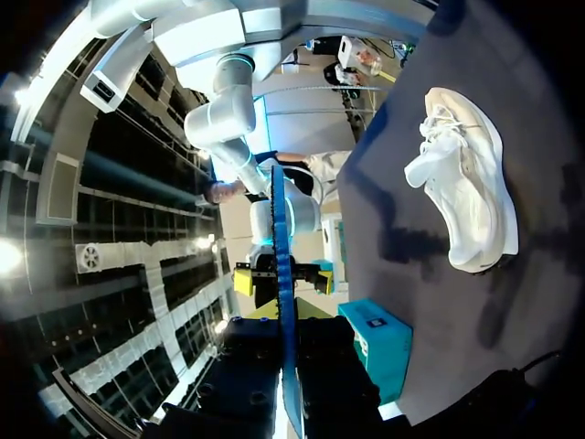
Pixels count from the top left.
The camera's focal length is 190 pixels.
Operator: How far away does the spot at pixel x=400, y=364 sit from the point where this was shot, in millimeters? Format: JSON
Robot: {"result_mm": 376}
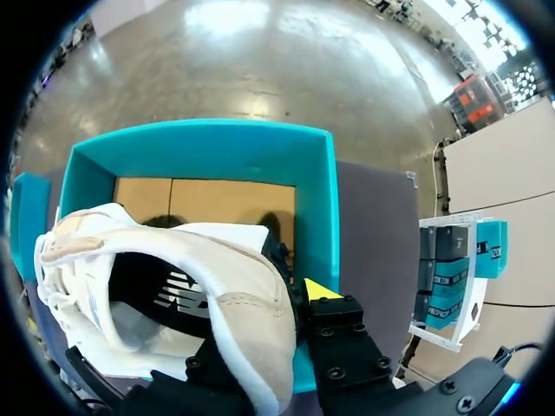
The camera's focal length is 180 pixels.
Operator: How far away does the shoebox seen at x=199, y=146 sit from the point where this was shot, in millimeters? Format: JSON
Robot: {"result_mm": 184}
